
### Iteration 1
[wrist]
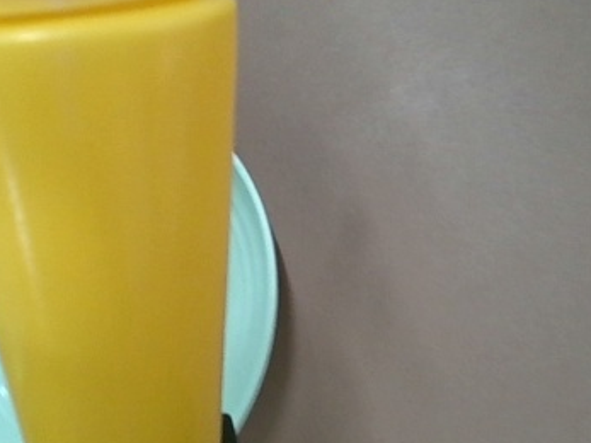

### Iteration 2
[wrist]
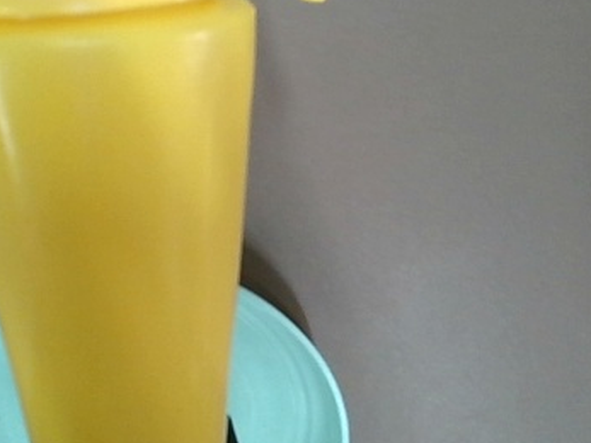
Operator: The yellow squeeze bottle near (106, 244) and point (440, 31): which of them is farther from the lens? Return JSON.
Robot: {"answer": "point (440, 31)"}
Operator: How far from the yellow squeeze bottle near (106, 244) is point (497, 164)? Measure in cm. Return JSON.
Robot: {"answer_cm": 23.6}
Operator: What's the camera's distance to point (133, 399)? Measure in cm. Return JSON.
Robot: {"answer_cm": 9.1}
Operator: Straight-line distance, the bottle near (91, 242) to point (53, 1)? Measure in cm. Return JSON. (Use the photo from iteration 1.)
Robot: {"answer_cm": 2.8}
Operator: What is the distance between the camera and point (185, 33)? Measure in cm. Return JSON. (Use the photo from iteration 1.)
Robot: {"answer_cm": 7.3}
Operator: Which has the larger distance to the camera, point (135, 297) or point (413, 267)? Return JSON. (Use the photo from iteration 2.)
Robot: {"answer": "point (413, 267)"}
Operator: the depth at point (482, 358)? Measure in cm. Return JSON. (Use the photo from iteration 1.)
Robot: {"answer_cm": 25.5}
